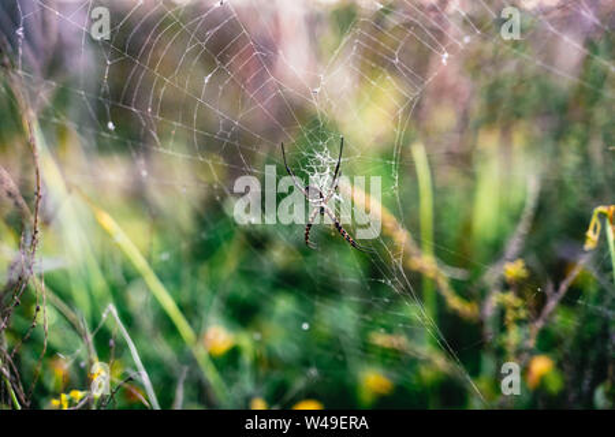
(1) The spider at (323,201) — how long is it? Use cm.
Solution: 5 centimeters
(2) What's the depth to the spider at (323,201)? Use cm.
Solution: 29 centimeters
